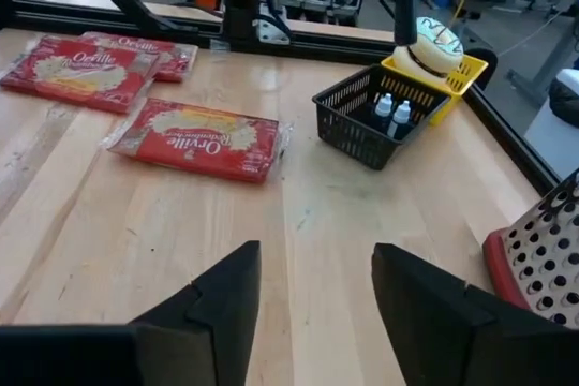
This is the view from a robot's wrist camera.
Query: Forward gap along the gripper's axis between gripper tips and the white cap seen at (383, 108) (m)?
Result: 0.334 meters
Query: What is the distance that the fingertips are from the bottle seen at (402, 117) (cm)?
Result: 35.1 centimeters
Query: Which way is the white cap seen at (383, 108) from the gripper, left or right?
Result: Right
